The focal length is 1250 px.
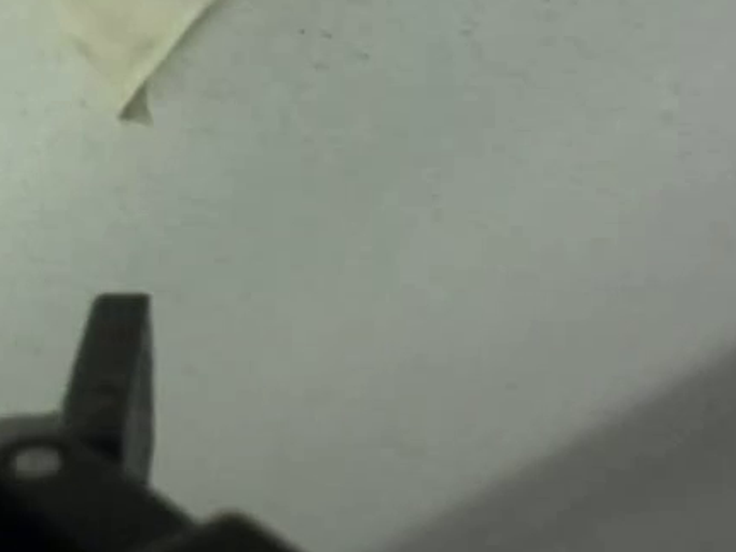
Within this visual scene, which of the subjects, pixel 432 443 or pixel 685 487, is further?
pixel 685 487

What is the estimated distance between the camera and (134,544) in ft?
0.335

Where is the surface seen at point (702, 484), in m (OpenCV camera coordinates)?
(0.190, 0.118, 0.758)

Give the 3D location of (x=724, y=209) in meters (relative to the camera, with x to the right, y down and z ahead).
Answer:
(0.164, -0.032, 0.602)

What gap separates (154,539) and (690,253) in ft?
1.790

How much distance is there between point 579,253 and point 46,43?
0.894 ft

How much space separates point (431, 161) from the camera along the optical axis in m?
0.548

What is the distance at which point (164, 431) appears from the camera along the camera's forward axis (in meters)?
0.645

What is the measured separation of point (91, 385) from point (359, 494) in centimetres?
58.9

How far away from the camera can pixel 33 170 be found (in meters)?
0.511

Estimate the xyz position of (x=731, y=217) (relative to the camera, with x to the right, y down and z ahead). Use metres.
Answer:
(0.169, -0.028, 0.607)

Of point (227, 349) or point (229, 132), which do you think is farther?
point (227, 349)

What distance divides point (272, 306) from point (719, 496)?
324 millimetres

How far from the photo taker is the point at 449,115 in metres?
0.532

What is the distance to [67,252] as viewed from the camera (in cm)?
54.6

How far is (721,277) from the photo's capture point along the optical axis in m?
0.635

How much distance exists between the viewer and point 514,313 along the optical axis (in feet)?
2.060

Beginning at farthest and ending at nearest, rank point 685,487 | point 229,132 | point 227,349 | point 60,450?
point 685,487 → point 227,349 → point 229,132 → point 60,450

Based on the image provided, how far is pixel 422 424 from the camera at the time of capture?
0.676m

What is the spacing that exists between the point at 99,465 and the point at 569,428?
603 mm

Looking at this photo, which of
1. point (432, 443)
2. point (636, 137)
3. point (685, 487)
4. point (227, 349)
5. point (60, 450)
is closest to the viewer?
point (60, 450)

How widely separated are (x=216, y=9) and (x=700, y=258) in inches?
11.05

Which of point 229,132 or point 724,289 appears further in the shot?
point 724,289
